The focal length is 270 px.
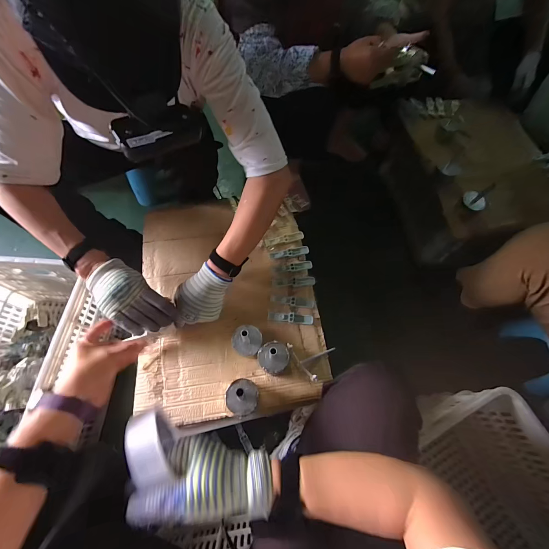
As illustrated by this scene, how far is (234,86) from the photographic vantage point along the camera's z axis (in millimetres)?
454

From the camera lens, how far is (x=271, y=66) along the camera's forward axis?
2.398 ft

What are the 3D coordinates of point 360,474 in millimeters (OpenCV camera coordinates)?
(99, 230, 308)

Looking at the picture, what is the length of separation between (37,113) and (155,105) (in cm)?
25.5

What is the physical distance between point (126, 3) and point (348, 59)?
588mm

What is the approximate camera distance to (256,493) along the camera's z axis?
295 millimetres

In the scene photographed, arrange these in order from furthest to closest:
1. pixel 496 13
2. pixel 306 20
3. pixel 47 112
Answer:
1. pixel 496 13
2. pixel 306 20
3. pixel 47 112

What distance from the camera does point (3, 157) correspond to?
0.462m

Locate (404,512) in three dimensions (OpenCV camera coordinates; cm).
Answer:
(14.1, 25.9, 29.1)

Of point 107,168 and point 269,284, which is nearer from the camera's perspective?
point 269,284

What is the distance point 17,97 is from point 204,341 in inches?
20.30

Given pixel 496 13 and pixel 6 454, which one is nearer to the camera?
pixel 6 454

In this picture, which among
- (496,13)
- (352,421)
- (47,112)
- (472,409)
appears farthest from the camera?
(496,13)

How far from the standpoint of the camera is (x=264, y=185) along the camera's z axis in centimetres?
50.5

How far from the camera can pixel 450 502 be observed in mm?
284

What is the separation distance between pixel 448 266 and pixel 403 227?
347 millimetres

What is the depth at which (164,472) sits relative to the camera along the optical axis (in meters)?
0.295

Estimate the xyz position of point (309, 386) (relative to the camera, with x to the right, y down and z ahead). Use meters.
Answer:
(0.072, 0.229, 0.546)

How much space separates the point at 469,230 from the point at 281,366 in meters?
0.797

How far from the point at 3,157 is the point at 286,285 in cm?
57.4

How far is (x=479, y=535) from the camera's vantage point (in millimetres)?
262

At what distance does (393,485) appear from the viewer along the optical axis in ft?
0.984
